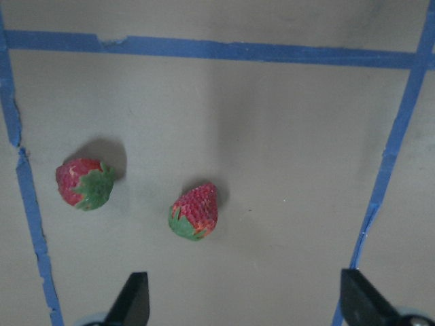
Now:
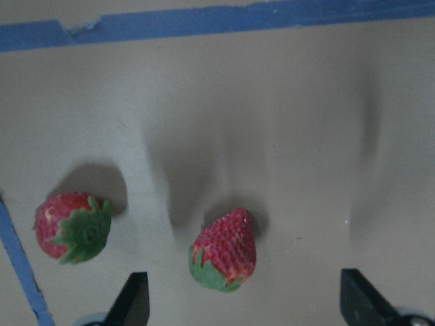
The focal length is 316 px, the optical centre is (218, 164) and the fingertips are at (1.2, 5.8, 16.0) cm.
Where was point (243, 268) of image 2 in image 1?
[207, 223]
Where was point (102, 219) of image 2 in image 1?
[108, 180]
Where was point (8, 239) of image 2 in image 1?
[26, 191]
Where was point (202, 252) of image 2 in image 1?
[179, 209]
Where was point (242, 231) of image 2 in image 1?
[209, 198]
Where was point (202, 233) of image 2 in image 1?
[180, 197]
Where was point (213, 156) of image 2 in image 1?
[193, 143]
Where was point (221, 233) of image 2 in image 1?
[194, 198]
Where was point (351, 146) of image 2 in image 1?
[291, 147]
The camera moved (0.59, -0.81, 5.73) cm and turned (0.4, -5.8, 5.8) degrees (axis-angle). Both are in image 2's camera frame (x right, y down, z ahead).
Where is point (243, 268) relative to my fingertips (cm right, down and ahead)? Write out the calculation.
Match in image 1: (207, 223)
Lens distortion: small
Without the rotation = (207, 223) rotated by (-0.4, 5.8, -5.8) degrees = (245, 225)
Disparity in y = 225 - 268 = -43 px
Pixels from centre = 225 - 164 = 61 px
Depth = (focal length * move down - pixels from centre * move ahead) / disparity = (316 * (-0.81) - 61 * 5.73) / (-43) = (-255.96 - 349.53) / (-43) = -605.49 / (-43) = 14.1 cm
Right of the camera = (x - centre x) * depth / focal length = (243 - 218) * 14.1 / 316 = 1.1 cm
Down from the camera = (y - centre y) * depth / focal length = (268 - 164) * 14.1 / 316 = 4.6 cm
From the fingertips = (right, down, depth) - fingertips = (1.1, 4.6, 14.1) - (1.2, 5.8, 16.0) = (-0.1, -1.2, -1.9) cm
Between the fingers? maybe
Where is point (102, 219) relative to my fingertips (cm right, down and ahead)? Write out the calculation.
Match in image 1: (108, 180)
Lens distortion: small
Without the rotation = (108, 180) rotated by (-0.4, 5.8, -5.8) degrees = (145, 191)
Disparity in x = 145 - 102 = 43 px
Pixels from centre = 145 - 218 = -73 px
Depth = (focal length * move right - pixels from centre * move ahead) / disparity = (316 * 0.59 - (-73) * 5.73) / 43 = (186.44 - (-418.29)) / 43 = 604.73 / 43 = 14.1 cm
Right of the camera = (x - centre x) * depth / focal length = (102 - 218) * 14.1 / 316 = -5.2 cm
Down from the camera = (y - centre y) * depth / focal length = (219 - 164) * 14.1 / 316 = 2.5 cm
From the fingertips = (right, down, depth) - fingertips = (-5.2, 2.5, 14.1) - (1.2, 5.8, 16.0) = (-6.4, -3.3, -1.9) cm
Between the fingers? no
